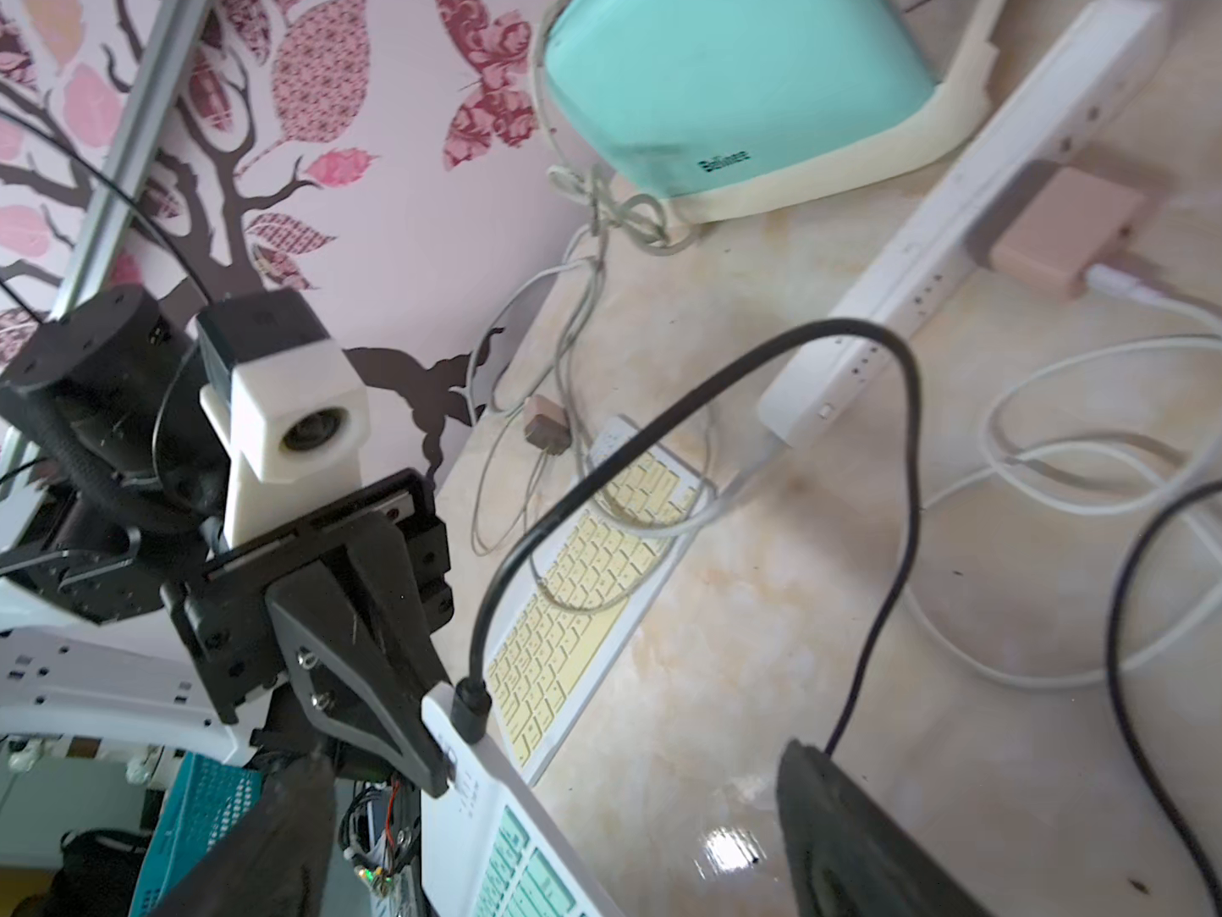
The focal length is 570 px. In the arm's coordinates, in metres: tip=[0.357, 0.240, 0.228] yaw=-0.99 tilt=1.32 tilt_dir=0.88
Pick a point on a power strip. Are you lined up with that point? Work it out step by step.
Power strip: pixel (1081, 85)
Spot straight below the gripper: (1012, 907)
Offset right in the picture ~ 0.168 m
Offset up in the picture ~ 0.261 m
Picture right, in the arm's axes = (cos(yaw), sin(yaw)) = (cos(-0.99), sin(-0.99)) = (0.549, -0.836)
Picture up, in the arm's axes = (-sin(yaw), cos(yaw)) = (0.836, 0.549)
Move = offset right * picture right + offset up * picture up = 0.168 * (0.549, -0.836) + 0.261 * (0.836, 0.549) = (0.310, 0.003) m
Target = tip + move = (0.357, 0.240) + (0.310, 0.003) = (0.667, 0.243) m
Distance to move = sqrt(0.310**2 + 0.003**2) = 0.310 m
Lined up (within 0.02 m)? 0.310 >= 0.02, so no
